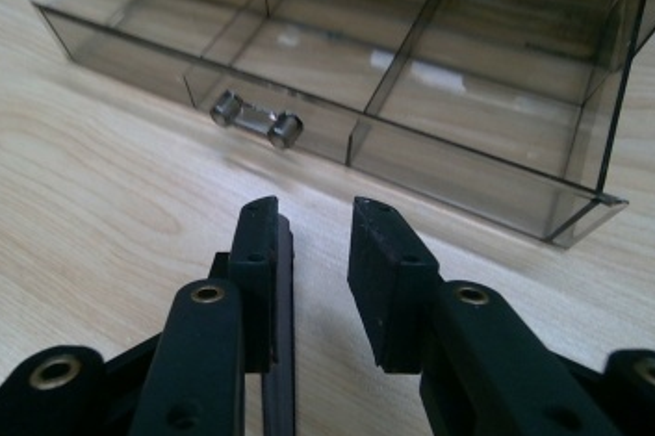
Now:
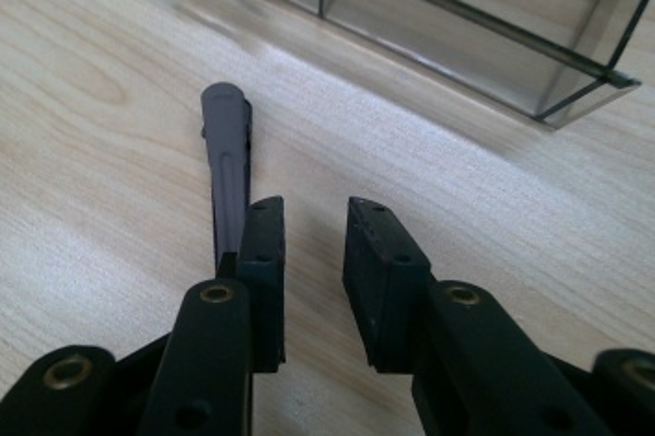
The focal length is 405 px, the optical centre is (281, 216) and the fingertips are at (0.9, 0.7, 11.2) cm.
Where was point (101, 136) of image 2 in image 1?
[155, 261]
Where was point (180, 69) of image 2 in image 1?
[229, 206]
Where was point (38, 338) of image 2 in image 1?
out of view
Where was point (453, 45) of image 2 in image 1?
[461, 184]
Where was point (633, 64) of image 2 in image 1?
[617, 193]
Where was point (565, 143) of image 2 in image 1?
[577, 262]
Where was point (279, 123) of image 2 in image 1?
[316, 248]
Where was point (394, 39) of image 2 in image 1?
[410, 181]
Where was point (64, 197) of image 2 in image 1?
[114, 317]
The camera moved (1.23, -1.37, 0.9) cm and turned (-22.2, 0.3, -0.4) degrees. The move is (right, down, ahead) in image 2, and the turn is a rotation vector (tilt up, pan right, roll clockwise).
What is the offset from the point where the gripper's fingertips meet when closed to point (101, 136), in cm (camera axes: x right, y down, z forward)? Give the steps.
Same point in image 1: (155, 261)
Lens distortion: small
Corrected for the turn = (155, 261) rotated by (22.2, -0.3, 0.4) degrees = (149, 100)
Disparity in x = 149 − 101 = 48 px
Pixels from centre = 149 − 281 = -132 px
Depth = (focal length × move right − pixels from centre × move ahead) / disparity = (405 × 1.23 − (-132) × 0.9) / 48 = (498.15 − (-118.8)) / 48 = 616.95 / 48 = 12.9 cm
Right of the camera = (x − centre x) × depth / focal length = (101 − 281) × 12.9 / 405 = -5.7 cm
Down from the camera = (y − centre y) × depth / focal length = (136 − 216) × 12.9 / 405 = -2.5 cm
From the fingertips = (right, down, depth) − fingertips = (-5.7, -2.5, 12.9) − (0.9, 0.7, 11.2) = (-6.6, -3.2, 1.7) cm
Between the fingers? no
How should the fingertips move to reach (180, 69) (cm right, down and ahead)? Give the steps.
Same point in image 1: (229, 206)
Lens distortion: small
Corrected for the turn = (229, 206) rotated by (22.2, -0.3, 0.4) degrees = (223, 38)
Disparity in x = 223 − 180 = 43 px
Pixels from centre = 223 − 281 = -58 px
Depth = (focal length × move right − pixels from centre × move ahead) / disparity = (405 × 1.23 − (-58) × 0.9) / 43 = (498.15 − (-52.2)) / 43 = 550.35 / 43 = 12.8 cm
Right of the camera = (x − centre x) × depth / focal length = (180 − 281) × 12.8 / 405 = -3.2 cm
Down from the camera = (y − centre y) × depth / focal length = (69 − 216) × 12.8 / 405 = -4.6 cm
From the fingertips = (right, down, depth) − fingertips = (-3.2, -4.6, 12.8) − (0.9, 0.7, 11.2) = (-4.1, -5.3, 1.6) cm
Between the fingers? no
